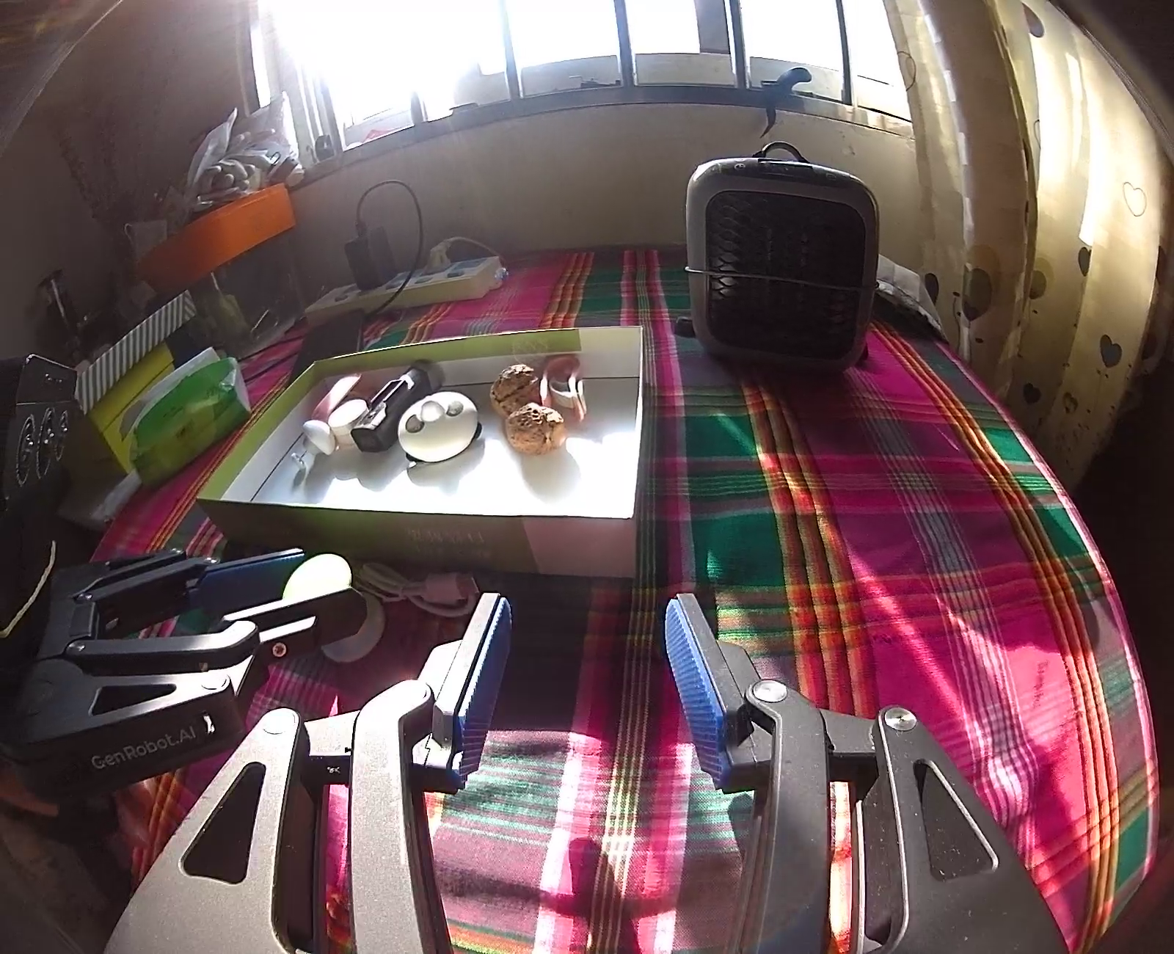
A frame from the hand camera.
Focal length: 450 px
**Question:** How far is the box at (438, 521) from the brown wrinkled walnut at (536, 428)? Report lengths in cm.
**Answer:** 7.3 cm or so.

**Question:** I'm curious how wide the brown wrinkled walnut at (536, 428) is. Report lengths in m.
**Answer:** I'd estimate 0.029 m.

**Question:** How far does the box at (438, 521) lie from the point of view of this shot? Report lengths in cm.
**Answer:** 15.8 cm or so.

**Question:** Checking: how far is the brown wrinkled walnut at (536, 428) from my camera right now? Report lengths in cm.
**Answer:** I'd say 21.0 cm.

